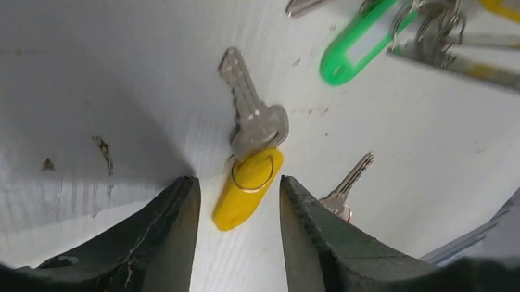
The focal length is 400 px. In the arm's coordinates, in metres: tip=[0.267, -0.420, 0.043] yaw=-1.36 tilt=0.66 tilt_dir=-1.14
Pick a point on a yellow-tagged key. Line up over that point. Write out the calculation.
Yellow-tagged key: at (253, 173)
Going straight down, the gripper lands at: (231, 178)
Gap right in the picture ≈ 0.008 m
Gap up in the picture ≈ -0.001 m
Picture right, in the arm's axes = (cos(yaw), sin(yaw)) = (cos(-1.36), sin(-1.36)) = (0.209, -0.978)
Picture up, in the arm's axes = (-sin(yaw), cos(yaw)) = (0.978, 0.209)
Move = gap right × picture right + gap up × picture up = 0.008 × (0.209, -0.978) + (-0.001) × (0.978, 0.209) = (0.001, -0.008) m
Target = tip + move = (0.267, -0.420) + (0.001, -0.008) = (0.268, -0.428) m
Distance to move = √(0.001² + (-0.008)²) = 0.008 m
Lined up before moving (within 0.02 m)? 0.008 < 0.02, so yes
